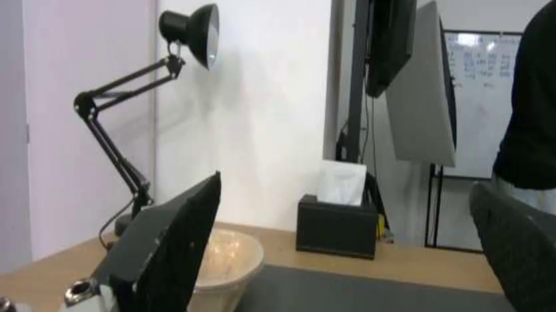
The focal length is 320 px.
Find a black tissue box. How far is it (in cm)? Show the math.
Pixel: (340, 230)
Edge pixels: (296, 221), (376, 231)
Size in the image = √((376 − 296)² + (231 − 221)²) = 81 px
Physical size ≈ 19.5 cm
Depth = focal length × physical size / size in the image = 320 × 19.5 / 81 = 77.0 cm
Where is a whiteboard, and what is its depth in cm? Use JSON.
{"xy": [480, 57], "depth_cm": 259.0}
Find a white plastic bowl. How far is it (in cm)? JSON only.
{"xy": [234, 255], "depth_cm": 59.5}
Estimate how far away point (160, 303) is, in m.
0.092
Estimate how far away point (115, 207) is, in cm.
100.1
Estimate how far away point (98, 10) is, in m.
0.951
